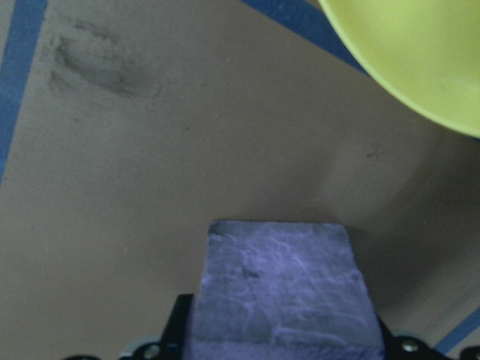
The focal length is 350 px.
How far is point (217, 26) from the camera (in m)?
0.122
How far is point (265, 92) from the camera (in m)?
0.131
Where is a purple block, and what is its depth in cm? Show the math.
Pixel: (281, 288)
Endpoints: (199, 290), (367, 290)
Apparent size = 367 - 199 = 168 px
Real size ~ 5.7 cm
Depth = focal length * real size / apparent size = 350 * 5.7 / 168 = 11.9 cm
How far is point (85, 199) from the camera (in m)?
0.153
